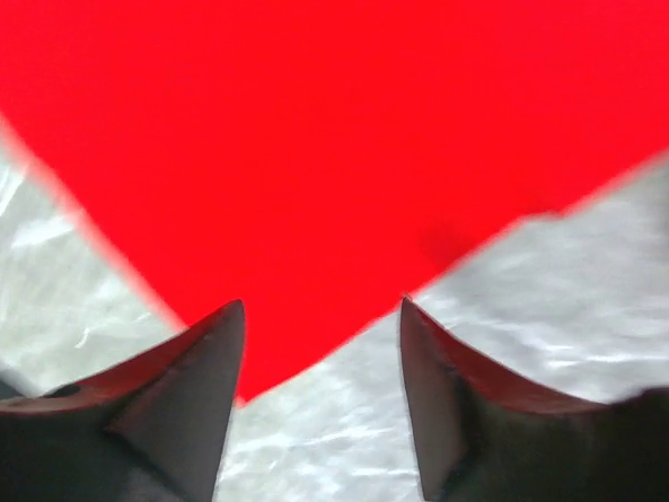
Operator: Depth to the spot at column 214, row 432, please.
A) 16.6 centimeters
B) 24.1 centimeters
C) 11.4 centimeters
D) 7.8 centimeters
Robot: C
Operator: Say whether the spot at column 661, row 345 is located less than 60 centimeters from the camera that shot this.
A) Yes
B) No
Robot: A
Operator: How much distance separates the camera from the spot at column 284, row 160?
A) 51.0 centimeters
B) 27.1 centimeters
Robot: B
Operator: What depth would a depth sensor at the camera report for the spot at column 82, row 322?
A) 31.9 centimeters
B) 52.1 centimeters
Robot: A
